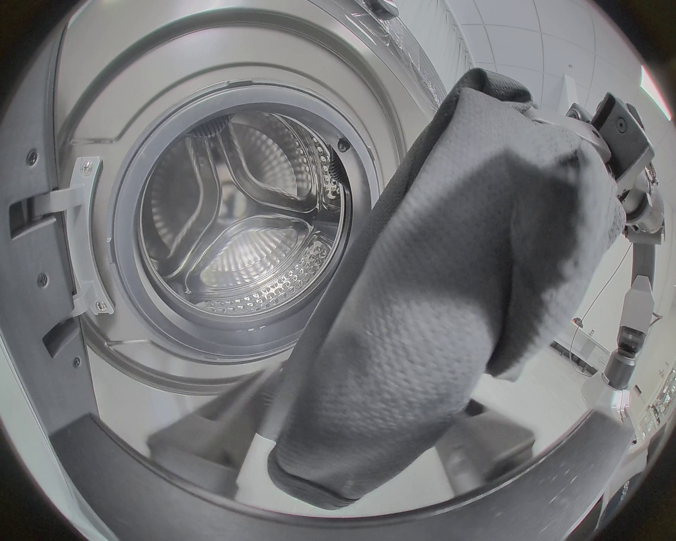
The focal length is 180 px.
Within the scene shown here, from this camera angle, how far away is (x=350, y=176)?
0.819 ft

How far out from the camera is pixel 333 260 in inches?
13.67

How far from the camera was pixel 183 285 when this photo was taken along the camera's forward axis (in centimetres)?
37.2

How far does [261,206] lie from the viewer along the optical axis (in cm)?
42.5

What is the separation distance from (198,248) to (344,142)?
392 millimetres

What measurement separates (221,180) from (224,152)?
0.06 metres

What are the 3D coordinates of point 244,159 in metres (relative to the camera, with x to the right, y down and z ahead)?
(-0.208, -0.246, 0.348)

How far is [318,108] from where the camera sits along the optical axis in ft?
0.46

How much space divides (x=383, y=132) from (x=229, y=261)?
44.6cm

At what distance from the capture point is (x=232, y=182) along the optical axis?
347mm

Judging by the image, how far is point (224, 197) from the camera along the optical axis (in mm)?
352

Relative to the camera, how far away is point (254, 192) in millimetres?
391

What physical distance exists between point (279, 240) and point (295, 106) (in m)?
0.42

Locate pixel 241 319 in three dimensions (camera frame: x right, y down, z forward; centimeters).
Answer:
(-15.9, 8.3, 27.5)

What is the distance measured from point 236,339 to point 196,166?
35.4cm

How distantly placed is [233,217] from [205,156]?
0.15 metres

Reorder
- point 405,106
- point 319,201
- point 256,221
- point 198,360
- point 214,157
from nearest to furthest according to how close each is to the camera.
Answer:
point 198,360 < point 405,106 < point 214,157 < point 256,221 < point 319,201

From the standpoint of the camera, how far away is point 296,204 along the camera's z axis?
0.50m

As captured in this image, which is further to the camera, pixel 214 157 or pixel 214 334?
pixel 214 157

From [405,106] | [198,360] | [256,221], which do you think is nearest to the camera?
[198,360]

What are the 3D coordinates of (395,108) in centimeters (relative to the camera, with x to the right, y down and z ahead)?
(7.9, -21.8, 19.2)

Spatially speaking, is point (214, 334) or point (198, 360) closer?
point (198, 360)

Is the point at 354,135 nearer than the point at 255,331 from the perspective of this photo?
Yes
